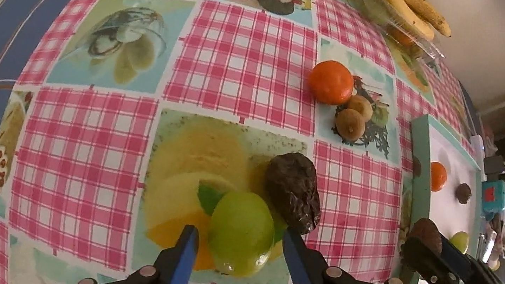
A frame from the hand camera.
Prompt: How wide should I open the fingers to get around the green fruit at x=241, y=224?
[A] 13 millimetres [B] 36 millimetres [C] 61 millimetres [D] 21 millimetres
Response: B

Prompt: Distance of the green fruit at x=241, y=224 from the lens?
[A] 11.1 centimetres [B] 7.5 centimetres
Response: A

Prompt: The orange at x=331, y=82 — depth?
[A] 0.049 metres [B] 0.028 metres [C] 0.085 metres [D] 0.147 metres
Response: D

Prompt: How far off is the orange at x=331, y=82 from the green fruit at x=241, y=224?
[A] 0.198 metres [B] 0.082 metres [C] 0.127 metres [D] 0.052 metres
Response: C

